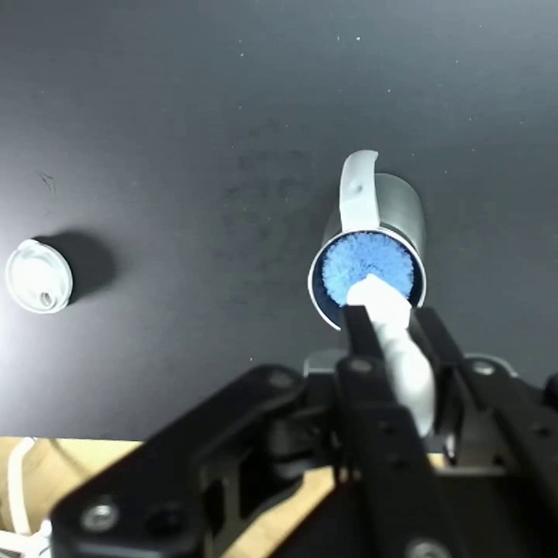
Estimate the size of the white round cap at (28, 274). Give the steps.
Actual size ≈ 9.0 cm
Endpoints: (6, 265), (70, 291)
Size in pixels = √((70 − 6)² + (291 − 265)²) = 69 px
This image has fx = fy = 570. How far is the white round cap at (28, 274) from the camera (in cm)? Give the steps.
Distance from the camera = focal length × actual size ÷ size in pixels = 570 × 9.0 ÷ 69 = 74.3 cm
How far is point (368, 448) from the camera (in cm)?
9.3
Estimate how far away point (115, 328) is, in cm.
72.8
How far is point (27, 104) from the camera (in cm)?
65.1
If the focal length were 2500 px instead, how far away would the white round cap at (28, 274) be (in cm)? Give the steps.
Distance from the camera = focal length × actual size ÷ size in pixels = 2500 × 9.0 ÷ 69 = 326.1 cm
